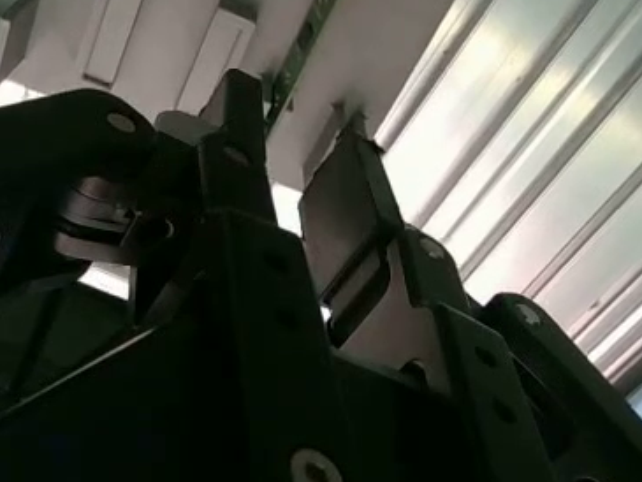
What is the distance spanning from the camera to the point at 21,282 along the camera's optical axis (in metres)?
0.10

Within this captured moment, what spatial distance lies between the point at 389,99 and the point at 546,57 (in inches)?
2.80

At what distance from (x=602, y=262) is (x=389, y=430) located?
32.8 centimetres

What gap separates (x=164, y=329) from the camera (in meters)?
0.08

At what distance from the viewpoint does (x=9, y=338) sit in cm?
139.4

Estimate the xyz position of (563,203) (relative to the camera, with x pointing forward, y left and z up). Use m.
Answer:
(0.361, -0.120, 0.020)

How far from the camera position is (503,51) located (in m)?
0.31

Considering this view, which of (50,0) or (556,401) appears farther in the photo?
(50,0)

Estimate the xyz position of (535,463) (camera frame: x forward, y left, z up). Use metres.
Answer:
(0.086, -0.024, -0.025)

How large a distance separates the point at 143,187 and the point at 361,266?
44 millimetres

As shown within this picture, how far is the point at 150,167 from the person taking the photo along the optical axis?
112 millimetres

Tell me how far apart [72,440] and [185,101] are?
25.1 cm

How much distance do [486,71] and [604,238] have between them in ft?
0.39

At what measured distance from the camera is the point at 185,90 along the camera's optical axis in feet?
1.00

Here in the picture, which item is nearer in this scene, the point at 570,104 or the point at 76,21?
the point at 76,21

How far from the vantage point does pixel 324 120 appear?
318 mm

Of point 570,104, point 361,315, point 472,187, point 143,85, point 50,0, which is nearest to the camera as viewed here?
point 361,315

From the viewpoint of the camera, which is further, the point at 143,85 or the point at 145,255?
the point at 143,85

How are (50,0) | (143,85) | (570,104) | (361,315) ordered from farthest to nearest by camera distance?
(570,104), (143,85), (50,0), (361,315)

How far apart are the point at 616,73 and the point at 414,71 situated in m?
0.09

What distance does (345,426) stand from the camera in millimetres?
76

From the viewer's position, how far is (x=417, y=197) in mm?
357

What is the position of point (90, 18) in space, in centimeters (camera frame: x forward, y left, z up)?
(27.2, 9.5, 9.1)
